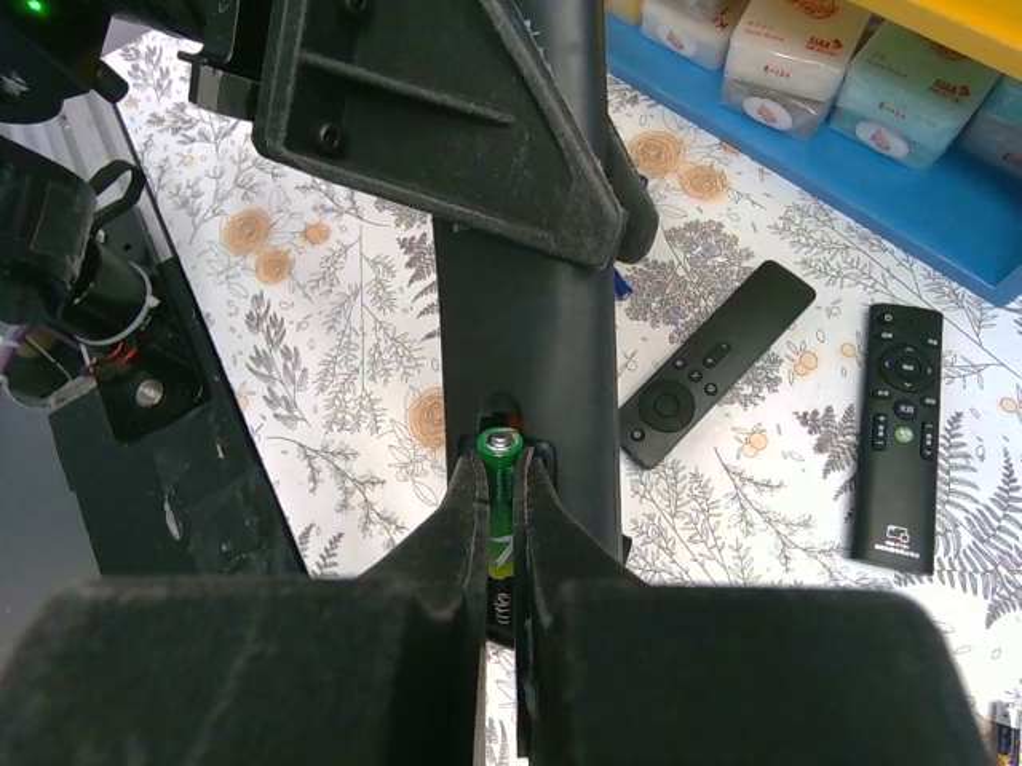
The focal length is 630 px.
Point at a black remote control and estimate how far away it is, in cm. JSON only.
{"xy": [760, 310], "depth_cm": 37.6}
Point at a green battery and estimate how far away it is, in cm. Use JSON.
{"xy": [499, 446], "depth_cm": 14.2}
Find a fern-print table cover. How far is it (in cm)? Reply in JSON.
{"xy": [310, 272], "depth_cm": 44.8}
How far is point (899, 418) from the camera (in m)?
0.342
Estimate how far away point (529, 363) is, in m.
0.151
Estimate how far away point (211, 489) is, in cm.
40.7
